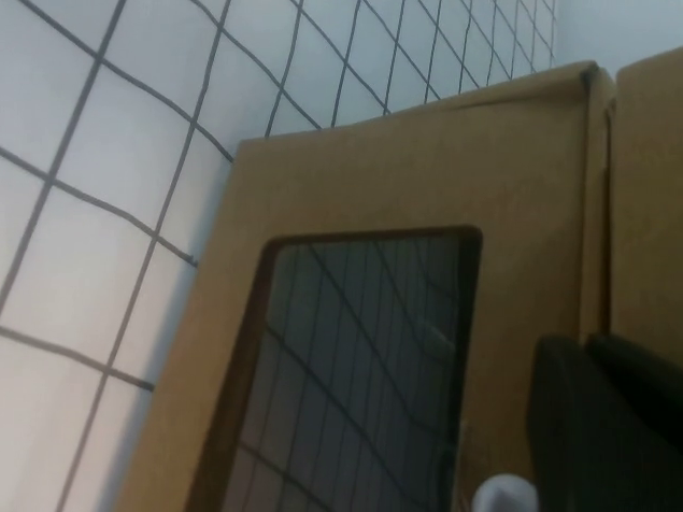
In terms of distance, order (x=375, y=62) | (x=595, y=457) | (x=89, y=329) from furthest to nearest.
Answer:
(x=375, y=62), (x=89, y=329), (x=595, y=457)

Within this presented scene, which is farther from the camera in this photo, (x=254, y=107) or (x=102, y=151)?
(x=254, y=107)

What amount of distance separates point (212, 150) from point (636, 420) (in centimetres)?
20.3

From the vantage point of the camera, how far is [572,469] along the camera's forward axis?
0.077m

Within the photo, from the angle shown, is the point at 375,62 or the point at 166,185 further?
the point at 375,62

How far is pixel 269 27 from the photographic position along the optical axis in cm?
29.7

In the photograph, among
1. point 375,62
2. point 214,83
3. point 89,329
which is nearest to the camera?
point 89,329

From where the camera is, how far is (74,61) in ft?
0.698

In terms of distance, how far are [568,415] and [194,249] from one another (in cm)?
17.7

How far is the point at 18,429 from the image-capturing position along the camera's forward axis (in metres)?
0.182

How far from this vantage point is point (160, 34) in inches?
9.62

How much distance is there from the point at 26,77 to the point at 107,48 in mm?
34

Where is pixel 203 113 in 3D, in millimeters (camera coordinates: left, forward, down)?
(54, 257, -56)

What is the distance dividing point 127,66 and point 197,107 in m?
0.032

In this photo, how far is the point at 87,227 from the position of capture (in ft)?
0.683

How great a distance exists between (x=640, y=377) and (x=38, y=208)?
170 millimetres

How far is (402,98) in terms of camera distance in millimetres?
393

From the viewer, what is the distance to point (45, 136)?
201mm

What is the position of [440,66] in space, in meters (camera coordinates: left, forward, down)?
(-0.066, 0.442, -0.128)

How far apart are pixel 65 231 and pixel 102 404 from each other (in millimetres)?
56

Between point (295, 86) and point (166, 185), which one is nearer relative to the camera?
point (166, 185)

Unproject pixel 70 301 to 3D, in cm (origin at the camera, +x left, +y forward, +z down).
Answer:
(8.3, 20.0, 1.4)

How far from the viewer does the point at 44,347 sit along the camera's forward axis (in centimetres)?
19.1
